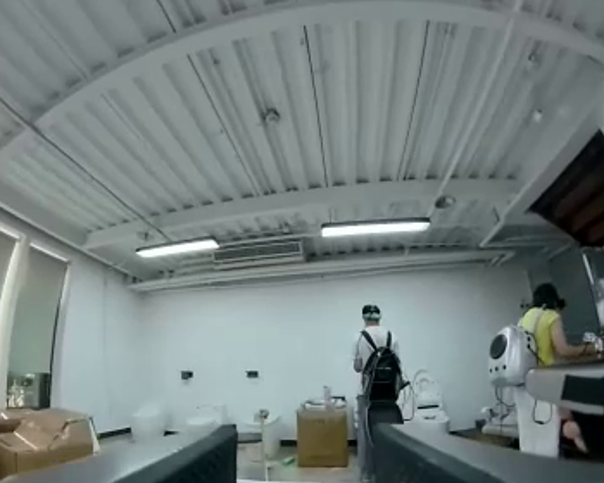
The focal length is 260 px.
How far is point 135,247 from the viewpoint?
3590 millimetres

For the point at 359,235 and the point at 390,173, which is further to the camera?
the point at 359,235

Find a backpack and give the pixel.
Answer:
(375, 373)

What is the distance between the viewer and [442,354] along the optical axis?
3261 mm

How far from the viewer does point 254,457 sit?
2.46 metres

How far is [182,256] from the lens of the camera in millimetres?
3967

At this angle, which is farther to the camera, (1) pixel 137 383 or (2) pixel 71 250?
(1) pixel 137 383

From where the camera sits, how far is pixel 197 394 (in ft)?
11.55

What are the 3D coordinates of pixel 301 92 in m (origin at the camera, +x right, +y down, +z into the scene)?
(-0.010, -1.106, 1.854)

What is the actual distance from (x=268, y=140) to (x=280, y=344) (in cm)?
283.2

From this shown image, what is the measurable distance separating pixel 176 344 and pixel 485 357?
4.99 meters

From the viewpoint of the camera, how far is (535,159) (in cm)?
216.5

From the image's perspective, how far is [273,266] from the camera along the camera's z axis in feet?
12.37

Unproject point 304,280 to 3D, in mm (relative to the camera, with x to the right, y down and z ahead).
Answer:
(40, 612, 4091)

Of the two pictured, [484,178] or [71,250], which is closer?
[484,178]

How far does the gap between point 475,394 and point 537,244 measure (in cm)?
245.9

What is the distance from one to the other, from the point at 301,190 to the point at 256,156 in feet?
2.11

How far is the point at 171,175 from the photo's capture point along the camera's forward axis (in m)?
2.50
